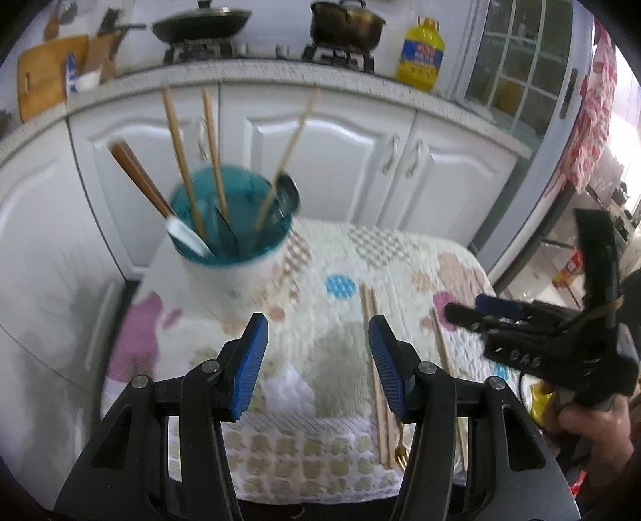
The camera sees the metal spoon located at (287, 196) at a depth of 22 centimeters.
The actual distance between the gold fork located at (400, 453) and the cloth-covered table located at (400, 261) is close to 29 centimeters.
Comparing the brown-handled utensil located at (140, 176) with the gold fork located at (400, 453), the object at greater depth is the gold fork.
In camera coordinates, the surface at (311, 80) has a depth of 38 centimeters.
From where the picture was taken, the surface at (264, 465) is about 17 centimeters away.
